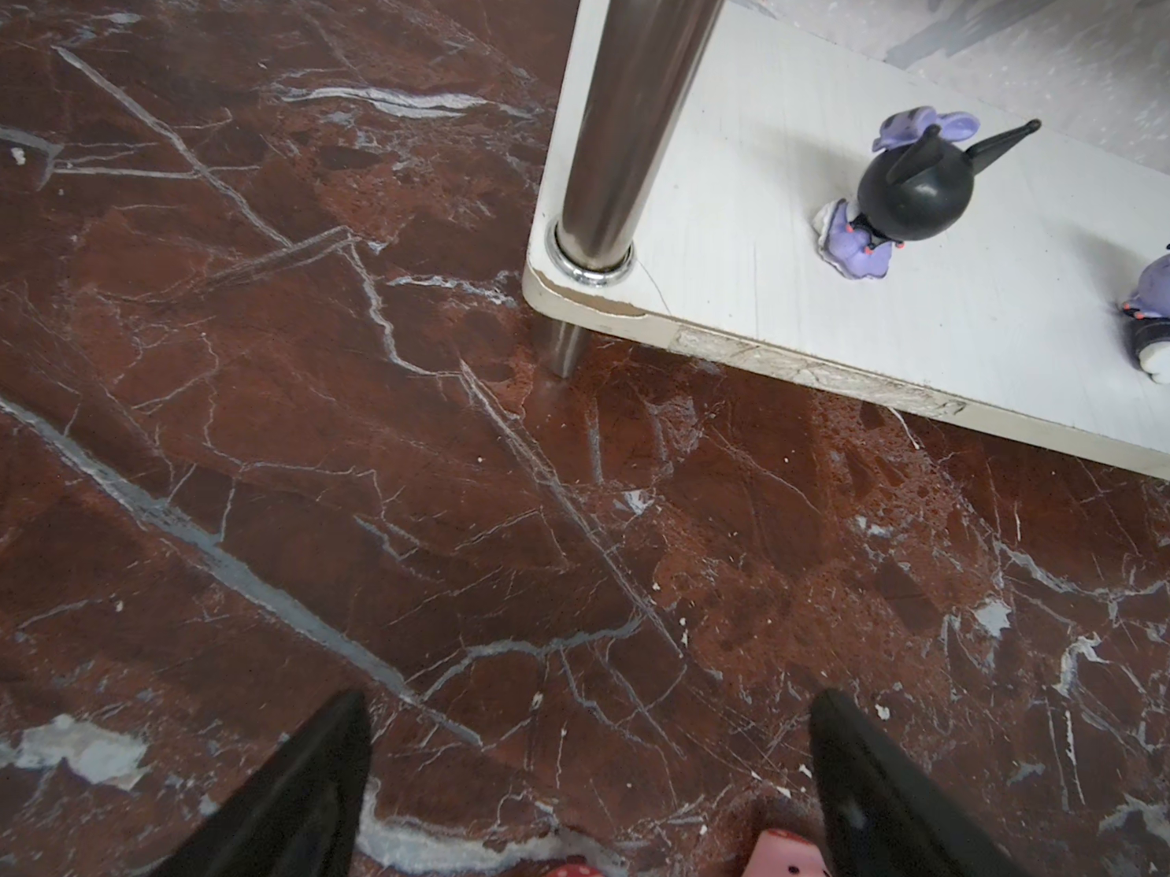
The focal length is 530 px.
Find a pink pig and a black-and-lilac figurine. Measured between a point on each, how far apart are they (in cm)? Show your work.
Pink pig: at (774, 861), depth ≈ 16.4 cm
Black-and-lilac figurine: at (916, 189), depth ≈ 17.5 cm
Offset across the image ≈ 20.6 cm
Depth offset = 17.5 − 16.4 = 1.1 cm
Straight-line distance = √(offset across the image² + depth offset²) = √(20.6² + 1.1²) = 20.6 cm
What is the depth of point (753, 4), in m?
0.41
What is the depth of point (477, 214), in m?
0.26
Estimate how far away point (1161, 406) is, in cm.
22.7
